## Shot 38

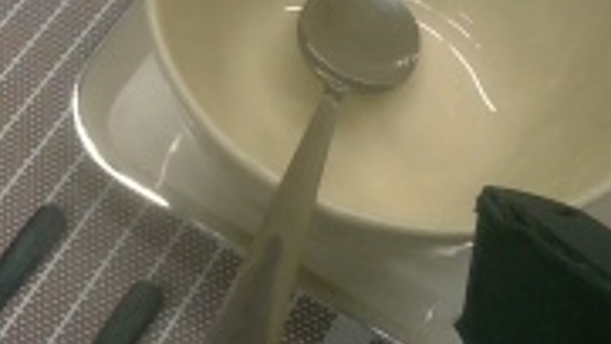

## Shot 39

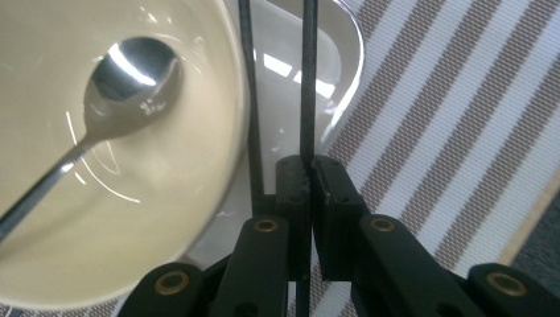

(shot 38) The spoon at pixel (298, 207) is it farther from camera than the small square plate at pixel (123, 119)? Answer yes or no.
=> No.
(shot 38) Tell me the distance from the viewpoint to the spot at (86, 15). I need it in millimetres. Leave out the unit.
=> 236
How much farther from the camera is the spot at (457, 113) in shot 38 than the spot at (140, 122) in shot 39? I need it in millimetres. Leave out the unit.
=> 97
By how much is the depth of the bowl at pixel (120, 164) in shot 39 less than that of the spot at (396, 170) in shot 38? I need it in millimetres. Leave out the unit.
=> 78
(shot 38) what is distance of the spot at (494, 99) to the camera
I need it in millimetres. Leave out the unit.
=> 227
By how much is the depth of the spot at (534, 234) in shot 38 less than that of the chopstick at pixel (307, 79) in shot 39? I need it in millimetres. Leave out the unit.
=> 27
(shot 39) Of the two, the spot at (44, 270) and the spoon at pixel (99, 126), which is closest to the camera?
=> spot at (44, 270)
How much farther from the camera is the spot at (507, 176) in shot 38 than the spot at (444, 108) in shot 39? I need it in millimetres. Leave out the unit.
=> 74
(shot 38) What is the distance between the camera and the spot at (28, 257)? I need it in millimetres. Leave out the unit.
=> 199
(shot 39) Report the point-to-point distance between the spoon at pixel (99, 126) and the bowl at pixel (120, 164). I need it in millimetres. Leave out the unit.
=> 24
